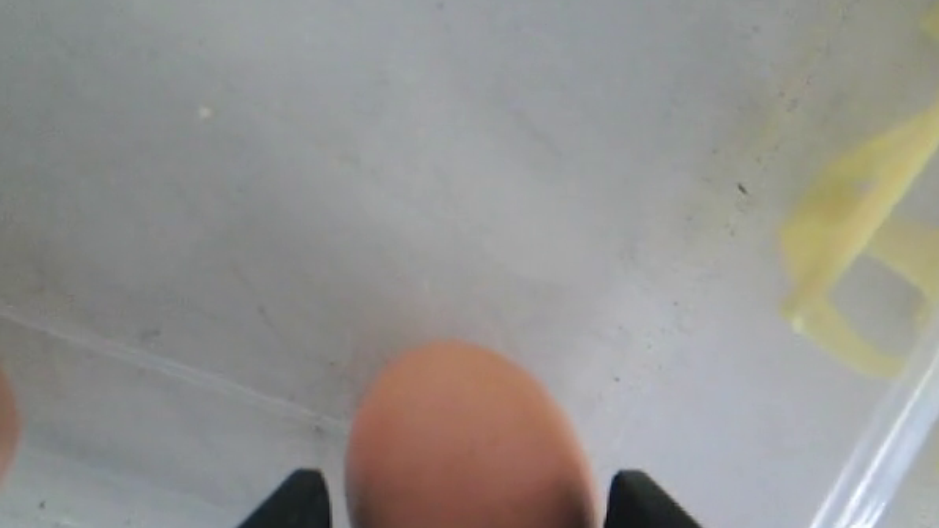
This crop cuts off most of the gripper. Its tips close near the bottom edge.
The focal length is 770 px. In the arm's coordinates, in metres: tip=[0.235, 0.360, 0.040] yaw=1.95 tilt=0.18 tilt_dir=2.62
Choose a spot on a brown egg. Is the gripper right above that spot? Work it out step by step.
Brown egg: at (470, 489)
Where the gripper would land: (473, 525)
Gap right in the picture ≈ -0.003 m
Gap up in the picture ≈ 0.015 m
Picture right, in the arm's axes = (cos(yaw), sin(yaw)) = (cos(1.95), sin(1.95)) = (-0.370, 0.929)
Picture up, in the arm's axes = (-sin(yaw), cos(yaw)) = (-0.929, -0.370)
Move = gap right * picture right + gap up * picture up = -0.003 * (-0.370, 0.929) + 0.015 * (-0.929, -0.370) = (-0.013, -0.008) m
Goal = tip + move = (0.235, 0.360) + (-0.013, -0.008) = (0.222, 0.352) m
Distance to move = sqrt((-0.013)^2 + (-0.008)^2) = 0.015 m
Lined up (within 0.02 m)? 0.015 < 0.02, so yes
